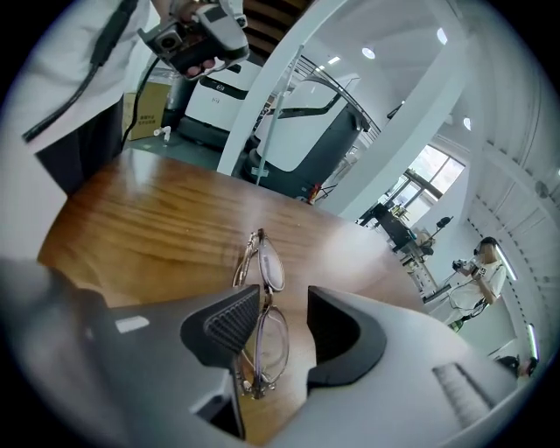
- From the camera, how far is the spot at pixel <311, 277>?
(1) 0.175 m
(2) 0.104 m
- (1)
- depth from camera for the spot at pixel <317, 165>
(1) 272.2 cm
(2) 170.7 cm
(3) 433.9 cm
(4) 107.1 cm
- (4)
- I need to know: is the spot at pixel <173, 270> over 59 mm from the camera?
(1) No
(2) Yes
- (2)
